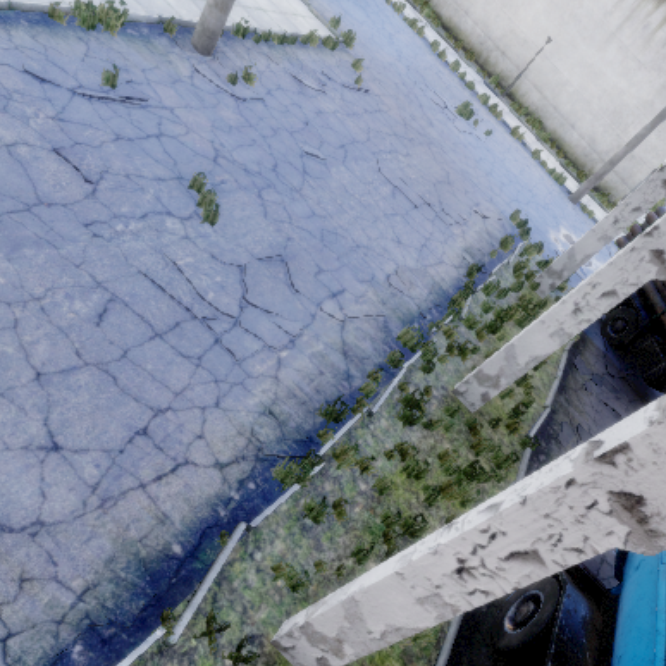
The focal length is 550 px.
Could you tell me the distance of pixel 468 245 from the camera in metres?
15.3

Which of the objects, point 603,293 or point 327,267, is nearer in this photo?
point 603,293

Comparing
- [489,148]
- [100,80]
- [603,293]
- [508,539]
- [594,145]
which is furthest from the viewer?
[594,145]

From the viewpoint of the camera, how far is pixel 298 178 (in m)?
12.3

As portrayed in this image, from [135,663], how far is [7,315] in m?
4.08

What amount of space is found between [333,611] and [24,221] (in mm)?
6257

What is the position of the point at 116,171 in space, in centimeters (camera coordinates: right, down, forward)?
(-332, -248, 932)

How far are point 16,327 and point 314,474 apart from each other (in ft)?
12.5

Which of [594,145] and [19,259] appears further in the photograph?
[594,145]

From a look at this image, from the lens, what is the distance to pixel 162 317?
26.1ft

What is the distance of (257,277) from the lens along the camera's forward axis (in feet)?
30.9

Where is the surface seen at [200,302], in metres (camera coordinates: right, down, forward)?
(-1.91, -0.42, 8.51)

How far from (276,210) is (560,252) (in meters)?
12.3

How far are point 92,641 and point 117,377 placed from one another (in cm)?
297

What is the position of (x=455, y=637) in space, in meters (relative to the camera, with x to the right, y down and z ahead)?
(1.64, 4.08, 6.92)

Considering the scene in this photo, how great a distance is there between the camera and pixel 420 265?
1297 cm

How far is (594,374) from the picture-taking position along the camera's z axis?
1461cm

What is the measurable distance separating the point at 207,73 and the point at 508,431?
10.0 meters

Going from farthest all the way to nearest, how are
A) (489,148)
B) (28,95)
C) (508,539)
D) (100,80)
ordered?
(489,148), (100,80), (28,95), (508,539)

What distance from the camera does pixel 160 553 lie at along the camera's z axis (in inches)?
233

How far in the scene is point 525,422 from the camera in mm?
11339

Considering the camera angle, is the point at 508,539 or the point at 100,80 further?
the point at 100,80

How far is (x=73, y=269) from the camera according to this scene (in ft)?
25.2
